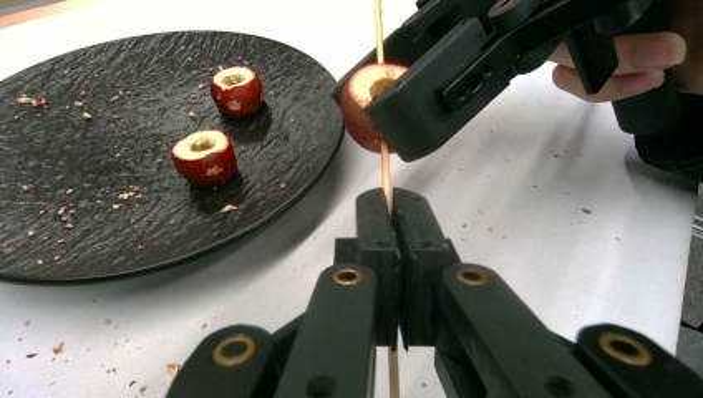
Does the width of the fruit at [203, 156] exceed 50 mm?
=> No
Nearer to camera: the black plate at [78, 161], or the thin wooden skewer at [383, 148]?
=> The thin wooden skewer
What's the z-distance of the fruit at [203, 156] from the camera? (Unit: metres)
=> 0.165 m
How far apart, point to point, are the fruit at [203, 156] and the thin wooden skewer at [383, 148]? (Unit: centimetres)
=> 9.7 cm
